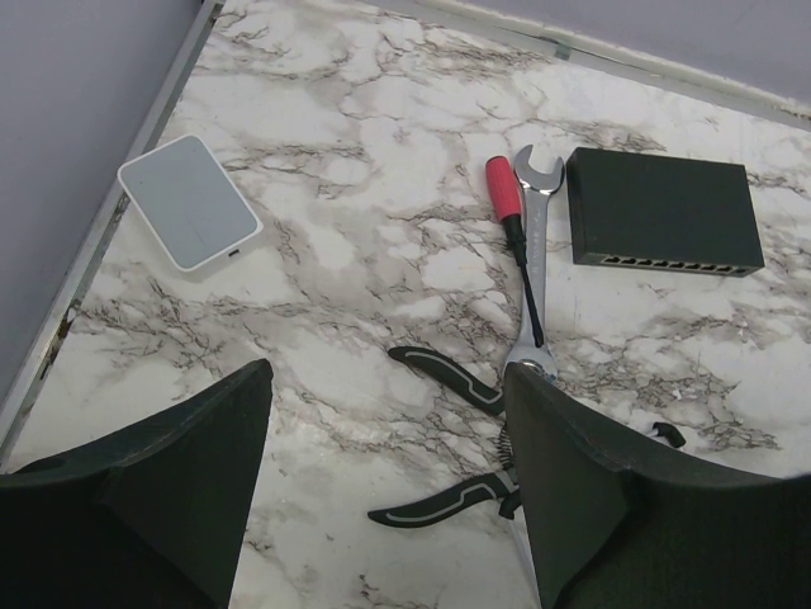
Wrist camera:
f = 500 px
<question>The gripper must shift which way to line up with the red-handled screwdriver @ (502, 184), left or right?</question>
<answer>right</answer>
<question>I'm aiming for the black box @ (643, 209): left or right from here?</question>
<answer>right</answer>
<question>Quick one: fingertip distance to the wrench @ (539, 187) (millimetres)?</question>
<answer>328 millimeters</answer>
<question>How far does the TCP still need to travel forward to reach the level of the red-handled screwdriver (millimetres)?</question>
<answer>266 millimeters</answer>
